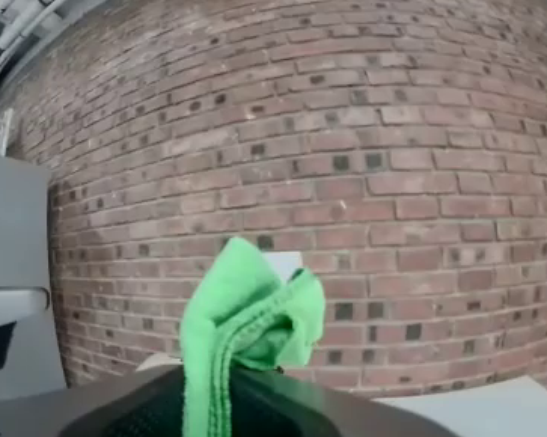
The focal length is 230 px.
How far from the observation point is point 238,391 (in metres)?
0.076

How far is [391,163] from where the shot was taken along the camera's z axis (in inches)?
22.02

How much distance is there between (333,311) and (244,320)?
501 mm

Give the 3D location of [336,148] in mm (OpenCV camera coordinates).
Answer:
(159, -172, 574)

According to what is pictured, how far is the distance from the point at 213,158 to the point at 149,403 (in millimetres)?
603

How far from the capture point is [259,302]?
0.314 ft

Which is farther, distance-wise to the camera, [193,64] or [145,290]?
[193,64]

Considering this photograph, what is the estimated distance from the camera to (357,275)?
0.536 metres

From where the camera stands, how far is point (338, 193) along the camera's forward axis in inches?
22.10

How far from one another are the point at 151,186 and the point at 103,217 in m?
0.224

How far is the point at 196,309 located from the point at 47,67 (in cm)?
168.5

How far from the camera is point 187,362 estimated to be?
7.9 centimetres

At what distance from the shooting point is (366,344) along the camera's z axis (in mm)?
514

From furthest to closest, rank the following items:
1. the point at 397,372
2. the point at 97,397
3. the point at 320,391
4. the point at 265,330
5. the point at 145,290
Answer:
the point at 145,290, the point at 397,372, the point at 265,330, the point at 320,391, the point at 97,397

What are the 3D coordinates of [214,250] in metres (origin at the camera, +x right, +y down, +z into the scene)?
(-0.151, 0.084, 0.571)

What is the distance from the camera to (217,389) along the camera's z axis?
0.077m

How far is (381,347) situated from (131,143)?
0.931 m

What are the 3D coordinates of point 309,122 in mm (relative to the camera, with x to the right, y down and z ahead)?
(98, -245, 588)

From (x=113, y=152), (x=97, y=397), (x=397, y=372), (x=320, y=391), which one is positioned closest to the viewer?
(x=97, y=397)

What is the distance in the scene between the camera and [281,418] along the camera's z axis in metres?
0.059

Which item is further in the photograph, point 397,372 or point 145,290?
point 145,290

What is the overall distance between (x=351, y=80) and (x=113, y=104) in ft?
2.576
